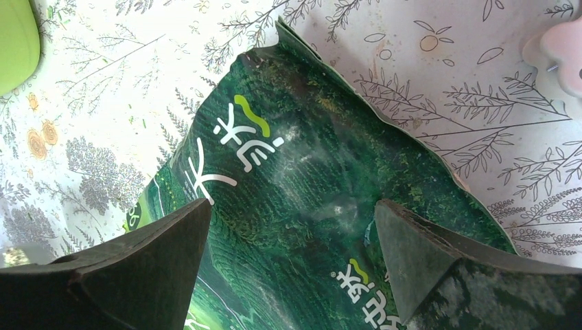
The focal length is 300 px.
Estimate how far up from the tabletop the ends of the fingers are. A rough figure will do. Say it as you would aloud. fifty-eight millimetres
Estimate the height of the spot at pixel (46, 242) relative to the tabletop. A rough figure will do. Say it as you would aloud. zero millimetres
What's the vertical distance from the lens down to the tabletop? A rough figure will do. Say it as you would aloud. one hundred eighty-two millimetres
